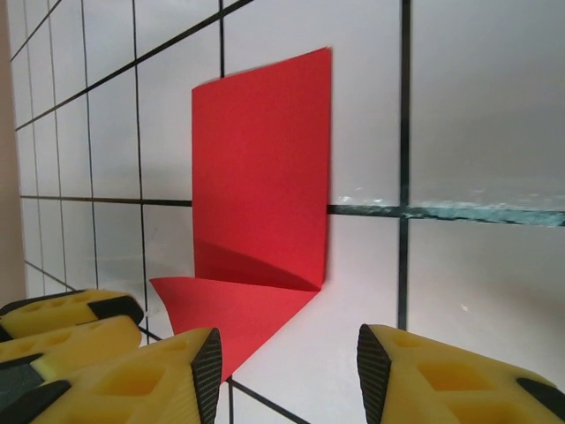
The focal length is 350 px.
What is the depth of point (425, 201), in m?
0.12
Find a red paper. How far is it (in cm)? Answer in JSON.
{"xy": [261, 119], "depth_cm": 16.6}
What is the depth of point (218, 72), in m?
0.19
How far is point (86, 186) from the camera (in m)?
0.33
